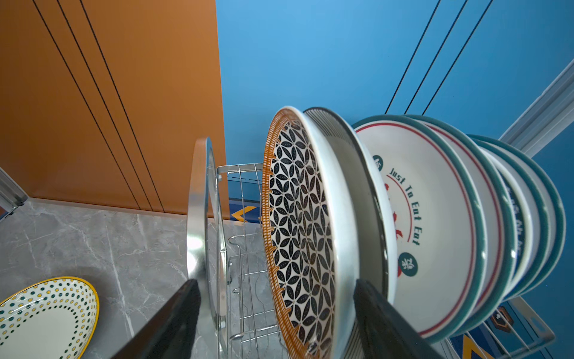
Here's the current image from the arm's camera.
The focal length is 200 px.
In the wrist view, the vertical jog that puts the tool tip in line with the dish rack @ <197, 218> is 3 millimeters up.
